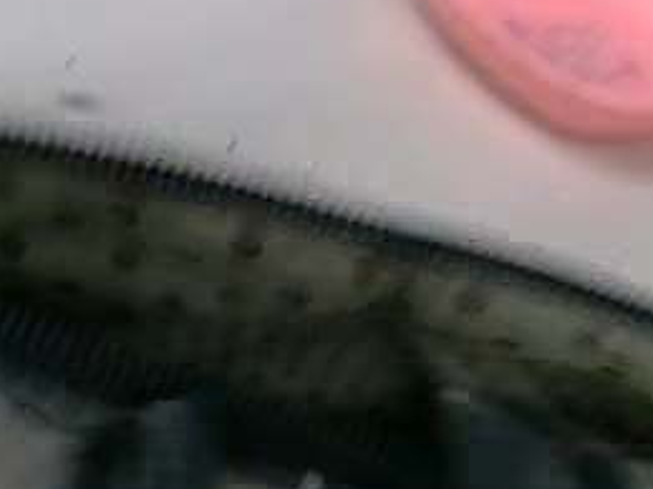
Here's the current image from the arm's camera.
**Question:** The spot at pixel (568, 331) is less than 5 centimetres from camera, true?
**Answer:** No.

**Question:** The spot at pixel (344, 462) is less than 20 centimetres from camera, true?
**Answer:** Yes.

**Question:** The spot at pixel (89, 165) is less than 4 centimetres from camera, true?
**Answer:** No.

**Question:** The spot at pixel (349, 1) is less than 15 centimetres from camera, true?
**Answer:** No.

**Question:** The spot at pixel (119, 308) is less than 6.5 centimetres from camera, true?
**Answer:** No.

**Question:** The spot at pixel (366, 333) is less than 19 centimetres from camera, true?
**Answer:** Yes.

